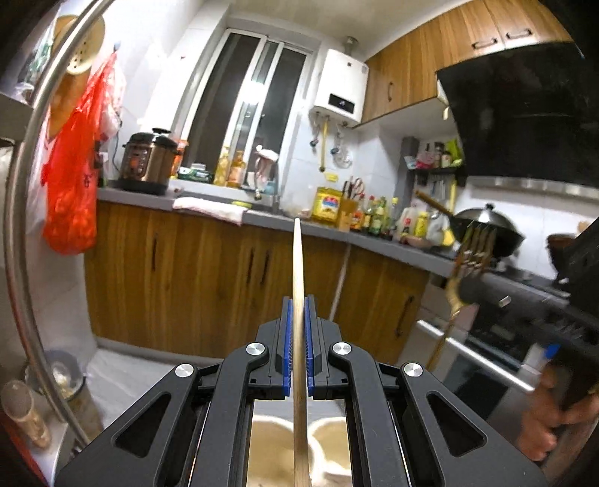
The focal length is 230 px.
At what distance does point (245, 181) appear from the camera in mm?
1437

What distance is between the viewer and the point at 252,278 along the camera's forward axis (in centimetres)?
93.2

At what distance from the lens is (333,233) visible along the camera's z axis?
0.987 meters

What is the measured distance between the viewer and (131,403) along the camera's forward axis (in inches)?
22.50

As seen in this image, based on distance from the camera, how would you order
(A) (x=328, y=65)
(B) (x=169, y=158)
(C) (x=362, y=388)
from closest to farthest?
(C) (x=362, y=388)
(B) (x=169, y=158)
(A) (x=328, y=65)

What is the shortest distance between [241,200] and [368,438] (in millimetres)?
1431

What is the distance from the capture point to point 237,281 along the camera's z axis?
91.2 centimetres

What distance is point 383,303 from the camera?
777mm

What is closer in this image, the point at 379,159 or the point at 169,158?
the point at 169,158

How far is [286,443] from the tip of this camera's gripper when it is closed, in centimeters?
12.2

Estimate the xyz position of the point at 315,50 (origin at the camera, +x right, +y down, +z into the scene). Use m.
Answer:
(0.131, -1.621, 1.385)

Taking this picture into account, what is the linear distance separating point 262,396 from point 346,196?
144.1cm

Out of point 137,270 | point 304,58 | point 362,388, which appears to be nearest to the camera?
point 362,388

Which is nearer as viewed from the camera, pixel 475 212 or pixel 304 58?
pixel 475 212

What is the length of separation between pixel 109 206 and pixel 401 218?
4.888 ft

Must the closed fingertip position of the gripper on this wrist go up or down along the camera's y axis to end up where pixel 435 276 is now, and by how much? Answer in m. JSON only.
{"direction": "down", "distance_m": 0.052}

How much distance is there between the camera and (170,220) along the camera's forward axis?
30.50 inches

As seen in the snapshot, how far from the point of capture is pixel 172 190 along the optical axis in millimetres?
1067

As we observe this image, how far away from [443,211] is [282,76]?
155.5cm

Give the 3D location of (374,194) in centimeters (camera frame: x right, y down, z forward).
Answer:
(46.8, -33.5, 138.0)

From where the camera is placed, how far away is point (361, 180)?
1.386m

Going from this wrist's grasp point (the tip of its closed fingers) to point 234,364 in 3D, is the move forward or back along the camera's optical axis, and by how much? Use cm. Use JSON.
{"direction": "back", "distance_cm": 6.3}

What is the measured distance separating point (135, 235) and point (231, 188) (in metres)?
0.746

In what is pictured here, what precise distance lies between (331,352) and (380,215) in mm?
1353

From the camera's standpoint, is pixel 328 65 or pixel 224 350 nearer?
pixel 224 350

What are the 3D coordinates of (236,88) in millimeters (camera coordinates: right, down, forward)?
(-461, -1147, 1337)

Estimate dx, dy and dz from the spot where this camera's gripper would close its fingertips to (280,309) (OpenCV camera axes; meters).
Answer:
(-0.087, 0.241, 0.870)
